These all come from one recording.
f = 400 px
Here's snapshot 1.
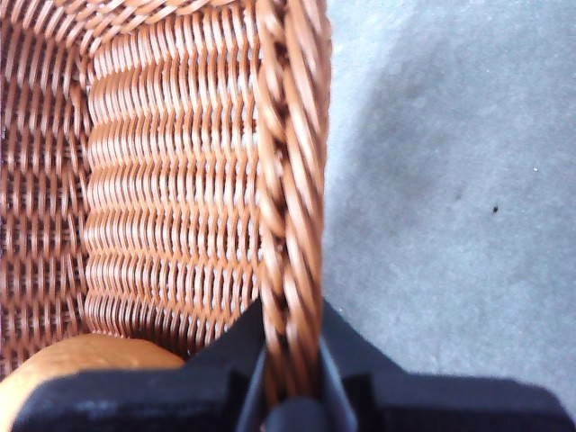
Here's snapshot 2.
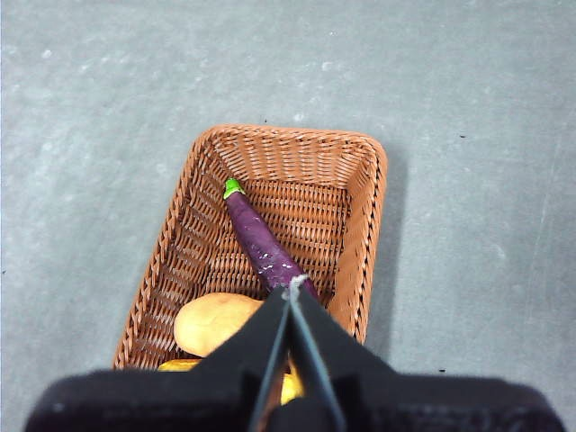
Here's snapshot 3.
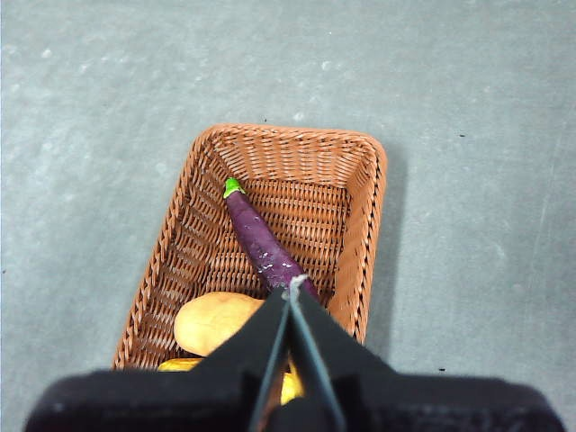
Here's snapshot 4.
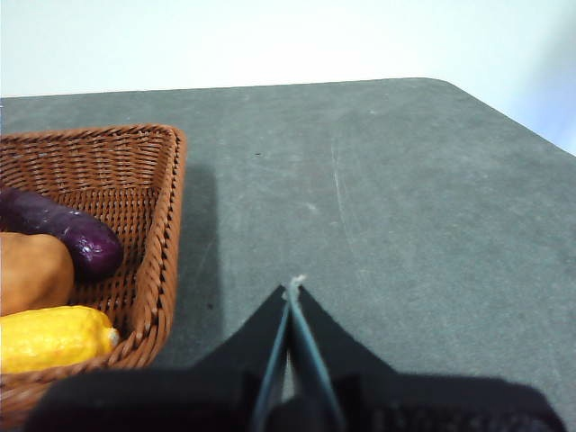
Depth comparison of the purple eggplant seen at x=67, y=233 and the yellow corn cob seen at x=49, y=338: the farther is the purple eggplant.
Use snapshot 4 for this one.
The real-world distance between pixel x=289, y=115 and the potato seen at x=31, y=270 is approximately 0.435 meters.
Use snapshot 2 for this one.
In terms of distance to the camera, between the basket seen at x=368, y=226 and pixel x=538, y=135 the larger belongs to pixel x=538, y=135.
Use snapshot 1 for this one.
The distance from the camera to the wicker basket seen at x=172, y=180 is 0.194 meters.
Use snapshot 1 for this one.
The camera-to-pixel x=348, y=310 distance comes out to 0.291 meters.
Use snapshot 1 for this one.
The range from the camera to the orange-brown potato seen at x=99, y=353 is 0.169 meters.
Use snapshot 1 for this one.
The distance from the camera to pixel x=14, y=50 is 0.210 meters.
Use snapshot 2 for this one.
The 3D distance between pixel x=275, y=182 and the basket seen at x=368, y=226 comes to 0.133 meters.
